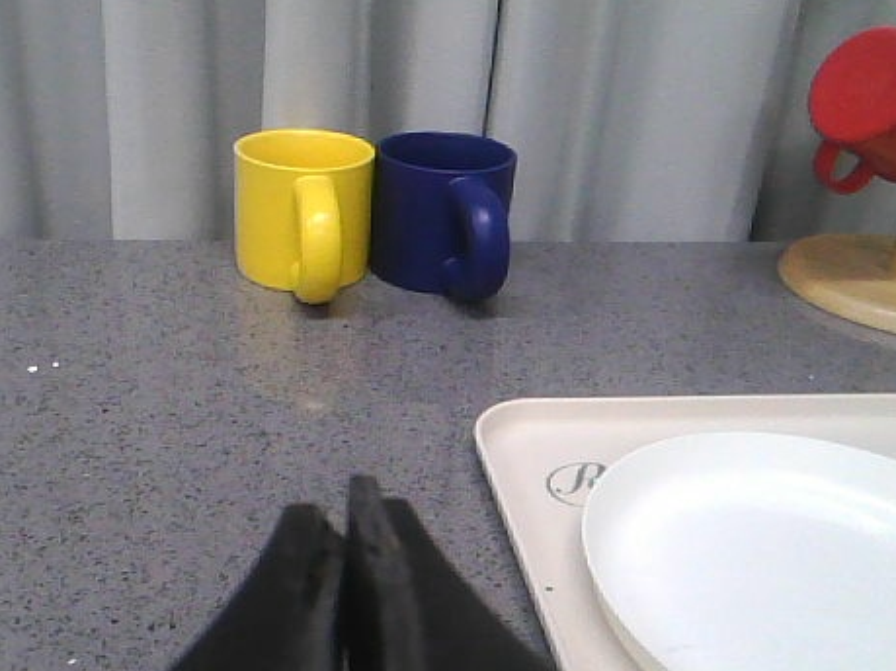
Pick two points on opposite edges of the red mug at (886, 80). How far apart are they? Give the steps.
Actual size: about 8.4 cm
Endpoints: (886, 26), (886, 178)
Size in the image = 178 - 26 = 152 px
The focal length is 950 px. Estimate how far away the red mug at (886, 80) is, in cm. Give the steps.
Depth = focal length * actual size / size in the image = 950 * 8.4 / 152 = 52.5 cm
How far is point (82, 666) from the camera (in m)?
0.33
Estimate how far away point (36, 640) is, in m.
0.33
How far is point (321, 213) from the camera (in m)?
0.55
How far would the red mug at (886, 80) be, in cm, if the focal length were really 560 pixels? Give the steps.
Depth = focal length * actual size / size in the image = 560 * 8.4 / 152 = 30.9 cm
